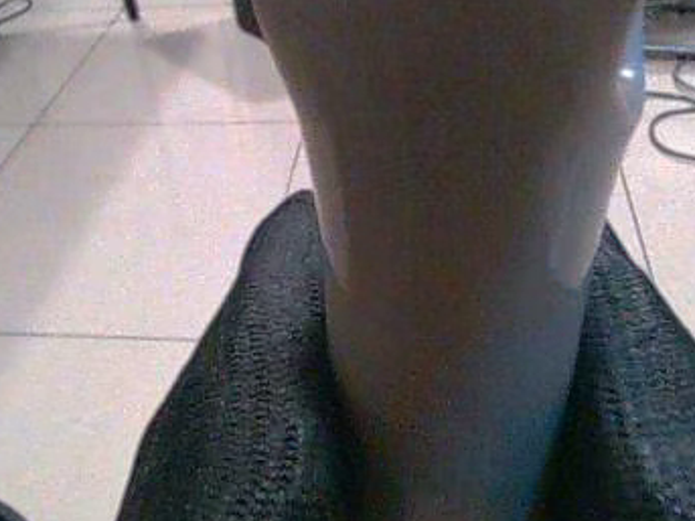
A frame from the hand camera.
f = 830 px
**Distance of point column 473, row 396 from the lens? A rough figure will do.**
0.06 m

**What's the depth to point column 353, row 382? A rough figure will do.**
0.06 m

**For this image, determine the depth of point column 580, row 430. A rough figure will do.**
0.06 m

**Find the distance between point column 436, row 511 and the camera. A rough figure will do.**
0.07 m

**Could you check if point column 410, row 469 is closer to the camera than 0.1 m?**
yes

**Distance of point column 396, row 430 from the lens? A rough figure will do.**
0.06 m

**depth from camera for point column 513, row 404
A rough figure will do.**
0.06 m

